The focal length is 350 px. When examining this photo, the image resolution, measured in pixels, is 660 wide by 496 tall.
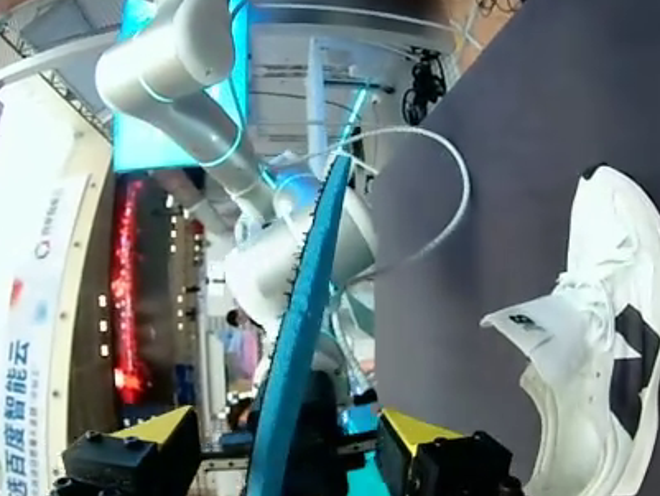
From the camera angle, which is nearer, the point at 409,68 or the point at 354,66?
the point at 409,68

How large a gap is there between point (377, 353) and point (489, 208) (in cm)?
67.2

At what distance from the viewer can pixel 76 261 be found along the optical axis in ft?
14.573

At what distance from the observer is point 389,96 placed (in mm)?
3111

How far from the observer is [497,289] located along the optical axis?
1.486 ft

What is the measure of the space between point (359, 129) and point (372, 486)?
13.069 ft

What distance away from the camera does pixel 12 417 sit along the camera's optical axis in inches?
132.70

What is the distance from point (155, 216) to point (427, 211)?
6397 mm

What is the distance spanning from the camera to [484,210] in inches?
19.22

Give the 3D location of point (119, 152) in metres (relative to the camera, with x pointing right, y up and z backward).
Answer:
(-0.978, 0.480, -1.392)

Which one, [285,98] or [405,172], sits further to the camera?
[285,98]

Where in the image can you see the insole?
[300,373]

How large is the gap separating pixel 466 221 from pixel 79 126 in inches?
244.53

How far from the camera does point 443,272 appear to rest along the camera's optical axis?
2.058ft

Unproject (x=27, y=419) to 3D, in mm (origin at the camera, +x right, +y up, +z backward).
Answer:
(-4836, -2685, -3490)

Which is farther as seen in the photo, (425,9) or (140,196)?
(140,196)

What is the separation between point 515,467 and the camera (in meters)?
0.342

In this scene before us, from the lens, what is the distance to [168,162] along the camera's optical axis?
1.452 m
